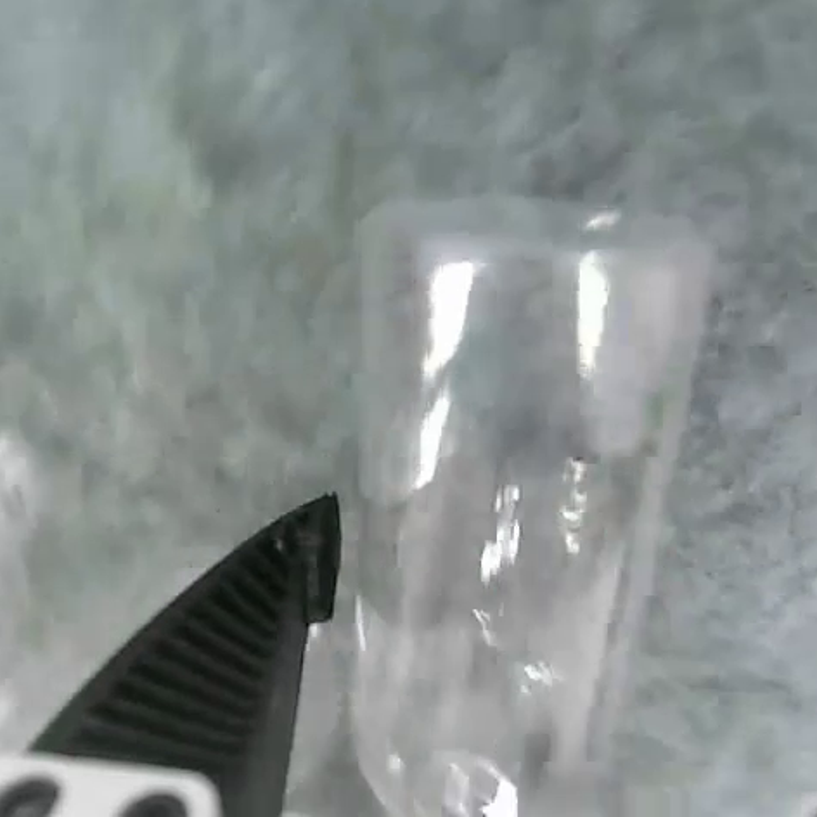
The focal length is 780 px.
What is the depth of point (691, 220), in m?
0.12
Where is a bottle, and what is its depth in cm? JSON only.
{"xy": [530, 328], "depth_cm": 12.6}
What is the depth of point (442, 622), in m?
0.14
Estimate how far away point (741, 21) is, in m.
0.11
